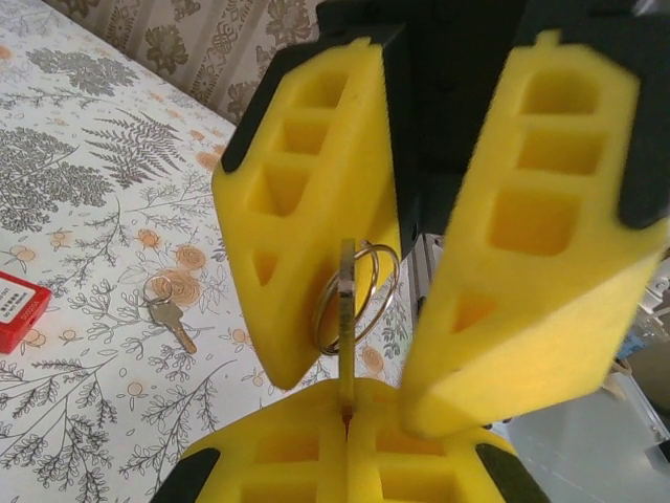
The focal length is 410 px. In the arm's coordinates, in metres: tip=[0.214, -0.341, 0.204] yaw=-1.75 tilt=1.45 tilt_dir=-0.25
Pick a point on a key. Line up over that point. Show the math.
Key: at (344, 314)
Spot straight below the gripper: (346, 401)
Offset right in the image ≈ -0.019 m
Offset up in the image ≈ -0.008 m (as if seen from straight overhead; perspective puts the point's pixel above the landing spot)
Image right, in the arm's axes = (cos(yaw), sin(yaw)) = (cos(-1.75), sin(-1.75)) = (-0.178, -0.984)
Image up, in the arm's axes = (-sin(yaw), cos(yaw)) = (0.984, -0.178)
Move = offset right × image right + offset up × image up = -0.019 × (-0.178, -0.984) + (-0.008) × (0.984, -0.178) = (-0.004, 0.020) m
Target = tip + move = (0.214, -0.341) + (-0.004, 0.020) = (0.210, -0.321) m
Length of the move = √((-0.004)² + 0.020²) = 0.02040 m
Already lined up (within 0.02 m)? 0.02040 ≥ 0.02, so no
